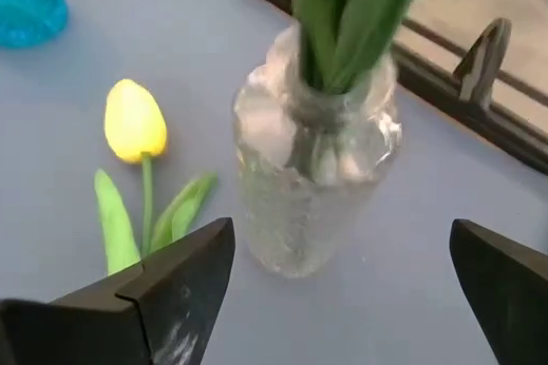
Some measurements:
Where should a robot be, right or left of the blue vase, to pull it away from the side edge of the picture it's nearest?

right

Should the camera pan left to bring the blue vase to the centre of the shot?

yes

